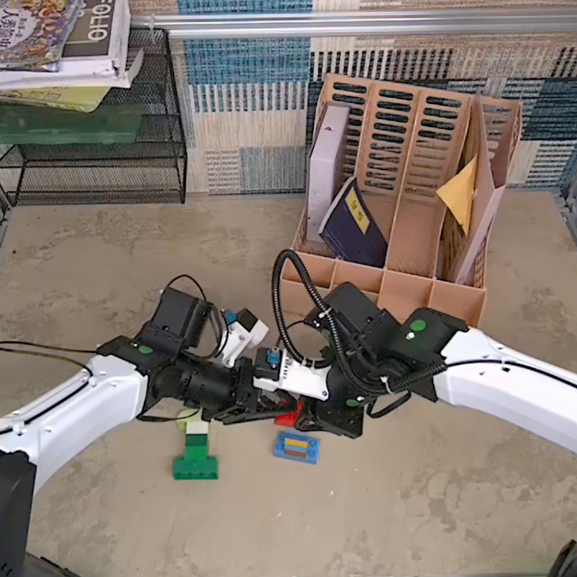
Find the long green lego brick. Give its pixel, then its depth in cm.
(185, 469), 86.5 cm
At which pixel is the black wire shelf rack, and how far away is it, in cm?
(45, 152), 116.9 cm
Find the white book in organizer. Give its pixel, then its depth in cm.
(329, 154), 99.7 cm
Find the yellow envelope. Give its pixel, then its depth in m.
(458, 194), 0.879 m
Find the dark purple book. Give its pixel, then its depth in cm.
(350, 229), 104.3 cm
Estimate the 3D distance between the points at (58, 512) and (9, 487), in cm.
47.0
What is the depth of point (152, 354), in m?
0.657
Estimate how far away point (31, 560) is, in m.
0.545
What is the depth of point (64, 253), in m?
1.152
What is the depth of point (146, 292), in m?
1.087
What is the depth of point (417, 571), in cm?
79.6
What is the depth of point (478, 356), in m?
0.556
